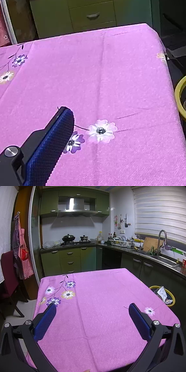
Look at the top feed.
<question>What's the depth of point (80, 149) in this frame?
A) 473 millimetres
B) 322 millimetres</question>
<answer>B</answer>
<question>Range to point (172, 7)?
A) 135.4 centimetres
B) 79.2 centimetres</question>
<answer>A</answer>
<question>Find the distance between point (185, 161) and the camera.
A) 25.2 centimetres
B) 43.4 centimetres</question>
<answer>A</answer>
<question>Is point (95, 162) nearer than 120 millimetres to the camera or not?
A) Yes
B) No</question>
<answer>B</answer>
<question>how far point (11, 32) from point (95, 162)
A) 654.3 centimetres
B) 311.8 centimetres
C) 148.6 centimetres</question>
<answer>C</answer>
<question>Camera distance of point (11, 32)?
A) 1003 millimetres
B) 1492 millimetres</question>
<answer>B</answer>
